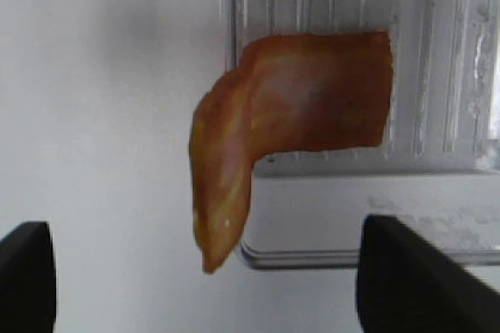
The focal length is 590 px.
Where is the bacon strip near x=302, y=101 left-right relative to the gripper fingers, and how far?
37 millimeters to the right.

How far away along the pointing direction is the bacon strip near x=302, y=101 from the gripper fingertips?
96 millimeters.

